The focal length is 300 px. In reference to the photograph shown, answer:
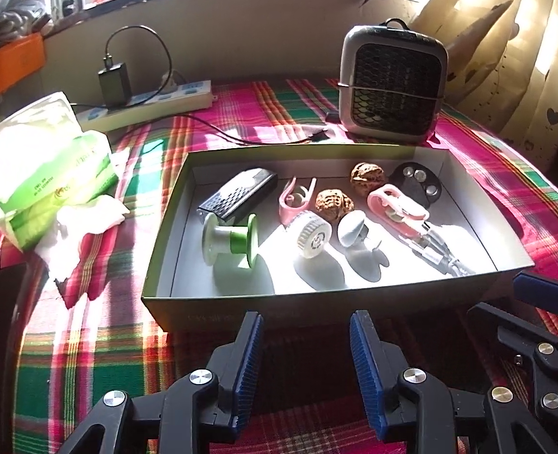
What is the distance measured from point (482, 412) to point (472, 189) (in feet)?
0.680

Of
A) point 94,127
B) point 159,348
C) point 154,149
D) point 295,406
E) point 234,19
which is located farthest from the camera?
point 234,19

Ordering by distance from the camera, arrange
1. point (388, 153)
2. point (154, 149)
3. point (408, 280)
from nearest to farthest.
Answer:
1. point (408, 280)
2. point (388, 153)
3. point (154, 149)

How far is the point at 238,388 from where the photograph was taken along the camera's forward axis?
0.074 m

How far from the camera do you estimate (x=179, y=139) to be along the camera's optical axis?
0.331 m

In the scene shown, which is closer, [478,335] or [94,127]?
[478,335]

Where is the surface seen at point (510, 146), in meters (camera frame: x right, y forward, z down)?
(0.356, 0.347, -0.133)

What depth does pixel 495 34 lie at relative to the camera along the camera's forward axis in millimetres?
393

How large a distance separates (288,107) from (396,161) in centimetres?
20.9

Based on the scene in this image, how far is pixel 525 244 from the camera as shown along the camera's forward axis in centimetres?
20.1

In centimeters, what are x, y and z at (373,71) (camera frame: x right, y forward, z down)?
(9.4, 26.9, -16.4)

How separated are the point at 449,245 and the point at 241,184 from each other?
16.6 centimetres

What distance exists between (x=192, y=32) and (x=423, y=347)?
60.6 cm

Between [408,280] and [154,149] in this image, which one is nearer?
[408,280]

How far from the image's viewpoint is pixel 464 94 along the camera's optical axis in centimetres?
51.3

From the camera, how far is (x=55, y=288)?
18.1cm

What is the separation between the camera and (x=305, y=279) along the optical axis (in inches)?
7.22

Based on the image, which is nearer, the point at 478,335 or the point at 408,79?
the point at 478,335

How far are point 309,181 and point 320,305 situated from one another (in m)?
0.138

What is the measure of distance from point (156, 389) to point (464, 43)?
0.668 m

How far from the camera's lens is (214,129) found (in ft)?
1.140

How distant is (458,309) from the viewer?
0.162 meters

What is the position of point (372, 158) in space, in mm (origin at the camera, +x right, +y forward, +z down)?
(82, 251, -61)
